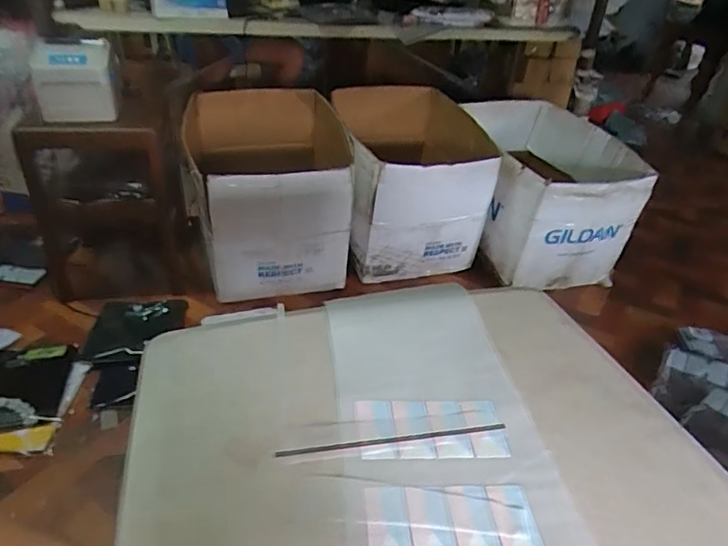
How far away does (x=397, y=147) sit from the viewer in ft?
6.651

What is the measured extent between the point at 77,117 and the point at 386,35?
3.371 ft

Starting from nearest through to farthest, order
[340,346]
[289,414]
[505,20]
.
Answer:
[289,414] < [340,346] < [505,20]

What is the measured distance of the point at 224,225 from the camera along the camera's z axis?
142.3cm

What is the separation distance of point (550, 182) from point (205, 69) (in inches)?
54.70

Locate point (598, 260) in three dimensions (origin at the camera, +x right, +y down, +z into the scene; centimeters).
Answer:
(77.9, -4.1, 172.6)

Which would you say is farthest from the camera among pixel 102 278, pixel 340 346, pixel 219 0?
pixel 102 278

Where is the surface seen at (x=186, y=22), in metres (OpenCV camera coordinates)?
(-0.492, -0.696, 1.441)

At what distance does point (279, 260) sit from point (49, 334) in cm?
63.8

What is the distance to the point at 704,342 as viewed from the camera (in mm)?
1514

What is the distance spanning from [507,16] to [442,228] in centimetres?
87.5

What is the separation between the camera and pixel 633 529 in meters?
0.384

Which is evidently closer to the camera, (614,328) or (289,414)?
(289,414)

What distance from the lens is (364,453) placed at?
16.88 inches

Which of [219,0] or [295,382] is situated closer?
[295,382]

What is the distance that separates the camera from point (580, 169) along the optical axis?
1.915 m

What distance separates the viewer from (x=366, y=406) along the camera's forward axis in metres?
0.469

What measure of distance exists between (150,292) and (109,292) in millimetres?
128

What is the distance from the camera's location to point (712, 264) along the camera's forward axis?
6.539 ft

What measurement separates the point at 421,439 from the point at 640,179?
55.55 inches

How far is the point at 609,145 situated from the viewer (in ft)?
5.929

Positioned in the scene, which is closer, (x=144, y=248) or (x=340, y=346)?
(x=340, y=346)

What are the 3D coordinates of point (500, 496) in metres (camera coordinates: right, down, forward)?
(0.106, 0.173, 0.402)
